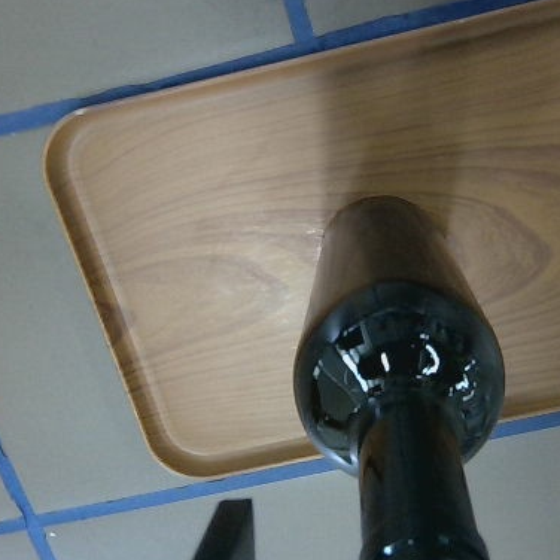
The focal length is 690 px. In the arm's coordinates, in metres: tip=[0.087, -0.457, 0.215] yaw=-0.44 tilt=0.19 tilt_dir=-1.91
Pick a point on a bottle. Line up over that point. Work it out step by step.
Bottle: pixel (398, 362)
Where the gripper would land: (418, 527)
Offset right in the image ≈ -0.001 m
Offset up in the image ≈ 0.016 m
Image right, in the arm's axes = (cos(yaw), sin(yaw)) = (cos(-0.44), sin(-0.44)) = (0.905, -0.426)
Image up, in the arm's axes = (-sin(yaw), cos(yaw)) = (0.426, 0.905)
Move = offset right * image right + offset up * image up = -0.001 * (0.905, -0.426) + 0.016 * (0.426, 0.905) = (0.006, 0.015) m
New position = tip + move = (0.087, -0.457) + (0.006, 0.015) = (0.093, -0.442) m
Distance to move = sqrt(0.006^2 + 0.015^2) = 0.016 m
Lined up before the move (within 0.02 m)? 0.016 < 0.02, so yes
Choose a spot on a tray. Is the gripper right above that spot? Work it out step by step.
Tray: pixel (507, 121)
Where the gripper would land: (418, 527)
Offset right in the image ≈ 0.067 m
Offset up in the image ≈ 0.072 m
Image right, in the arm's axes = (cos(yaw), sin(yaw)) = (cos(-0.44), sin(-0.44)) = (0.905, -0.426)
Image up, in the arm's axes = (-sin(yaw), cos(yaw)) = (0.426, 0.905)
Move = offset right * image right + offset up * image up = 0.067 * (0.905, -0.426) + 0.072 * (0.426, 0.905) = (0.091, 0.037) m
New position = tip + move = (0.087, -0.457) + (0.091, 0.037) = (0.178, -0.420) m
Distance to move = sqrt(0.091^2 + 0.037^2) = 0.098 m
Lined up (within 0.02 m)? 0.098 >= 0.02, so no
